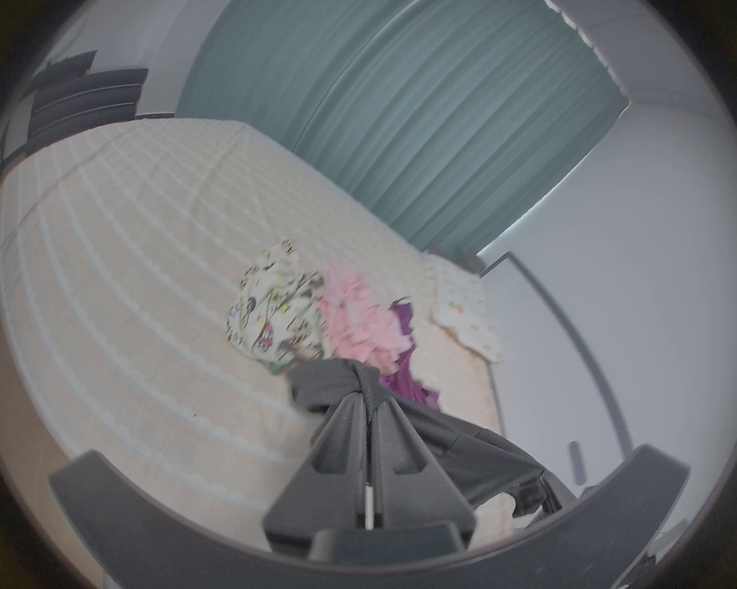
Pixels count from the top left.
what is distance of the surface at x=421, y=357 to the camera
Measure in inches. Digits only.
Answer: 23.9
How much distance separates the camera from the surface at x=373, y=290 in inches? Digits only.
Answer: 25.8
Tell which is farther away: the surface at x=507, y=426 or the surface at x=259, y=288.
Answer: surface at x=507, y=426
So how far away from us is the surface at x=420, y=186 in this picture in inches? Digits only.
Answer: 53.7
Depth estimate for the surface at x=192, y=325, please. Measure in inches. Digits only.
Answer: 10.2
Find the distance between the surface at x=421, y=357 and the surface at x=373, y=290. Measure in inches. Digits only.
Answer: 10.5
